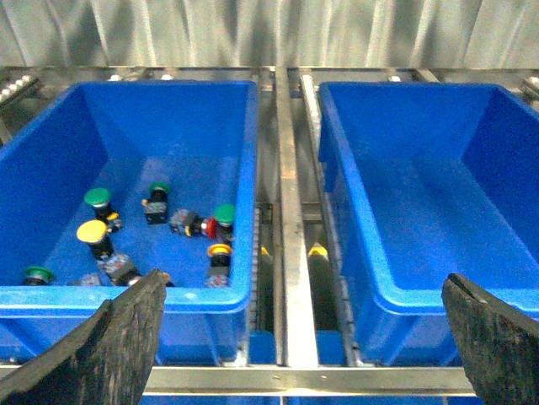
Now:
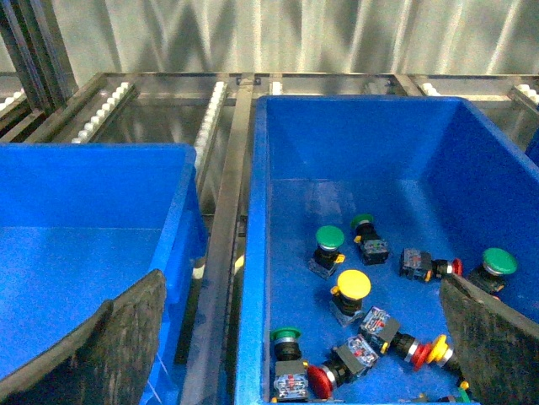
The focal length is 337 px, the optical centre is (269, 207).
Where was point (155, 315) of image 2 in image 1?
on the gripper
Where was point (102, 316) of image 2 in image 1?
on the gripper
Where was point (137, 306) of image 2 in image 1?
on the gripper
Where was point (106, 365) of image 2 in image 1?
on the gripper
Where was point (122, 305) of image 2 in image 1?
on the gripper
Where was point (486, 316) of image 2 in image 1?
on the gripper
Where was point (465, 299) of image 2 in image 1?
on the gripper
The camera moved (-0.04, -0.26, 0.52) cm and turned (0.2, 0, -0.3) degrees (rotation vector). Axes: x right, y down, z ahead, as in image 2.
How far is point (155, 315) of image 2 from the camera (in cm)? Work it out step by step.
Match in image 1: it moves with the camera, so can't triangulate
Depth: about 9.4 cm
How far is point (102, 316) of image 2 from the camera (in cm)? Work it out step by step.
Match in image 1: it moves with the camera, so can't triangulate
Depth: about 7.7 cm
